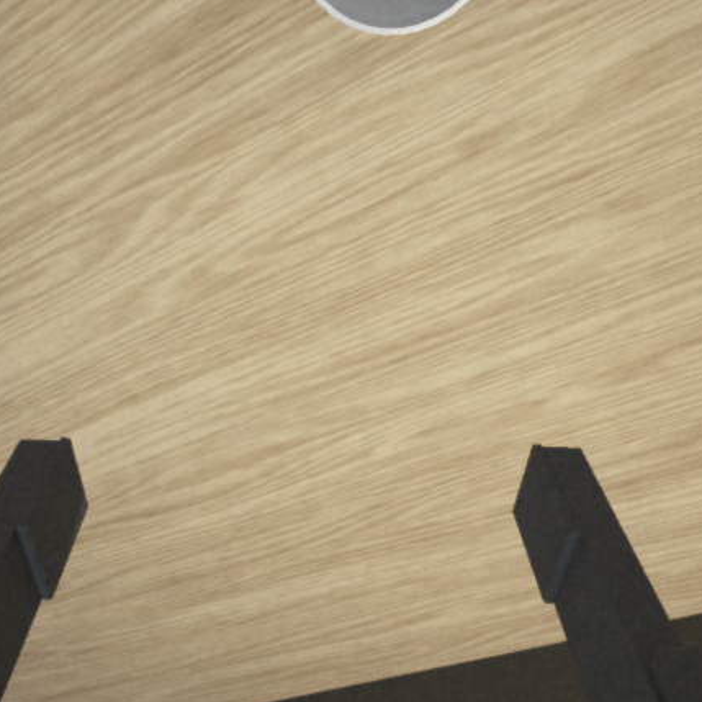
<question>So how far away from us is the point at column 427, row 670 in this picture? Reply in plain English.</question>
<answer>The depth at the point at column 427, row 670 is 76.3 cm.</answer>
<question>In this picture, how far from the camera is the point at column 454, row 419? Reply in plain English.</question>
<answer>From the lens, the point at column 454, row 419 is about 51.5 cm away.</answer>
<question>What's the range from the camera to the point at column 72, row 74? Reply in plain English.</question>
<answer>Relative to the camera, the point at column 72, row 74 sits at a depth of 34.8 cm.</answer>
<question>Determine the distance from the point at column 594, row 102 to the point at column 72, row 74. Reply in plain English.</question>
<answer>Taking depth into account, the point at column 594, row 102 and the point at column 72, row 74 are 31.6 cm apart.</answer>
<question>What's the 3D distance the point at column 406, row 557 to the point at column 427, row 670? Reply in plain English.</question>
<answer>The Euclidean distance from the point at column 406, row 557 to the point at column 427, row 670 measures 22.5 cm.</answer>
